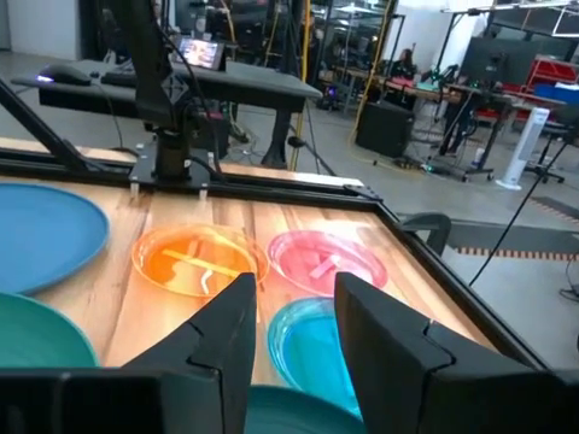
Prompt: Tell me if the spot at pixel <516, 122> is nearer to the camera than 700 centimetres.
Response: Yes.

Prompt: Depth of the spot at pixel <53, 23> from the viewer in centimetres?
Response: 474.5 centimetres.

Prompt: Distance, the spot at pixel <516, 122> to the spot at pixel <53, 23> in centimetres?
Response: 586.5 centimetres.

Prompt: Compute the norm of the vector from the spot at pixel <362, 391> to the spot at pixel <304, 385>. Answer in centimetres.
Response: 26.0 centimetres.

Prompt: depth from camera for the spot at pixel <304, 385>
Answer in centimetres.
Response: 32.7 centimetres.

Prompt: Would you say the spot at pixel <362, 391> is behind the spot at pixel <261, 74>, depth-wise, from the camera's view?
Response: No.

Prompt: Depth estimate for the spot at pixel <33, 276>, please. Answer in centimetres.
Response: 37.1 centimetres.

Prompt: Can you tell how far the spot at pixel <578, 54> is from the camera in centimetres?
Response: 470.6 centimetres.

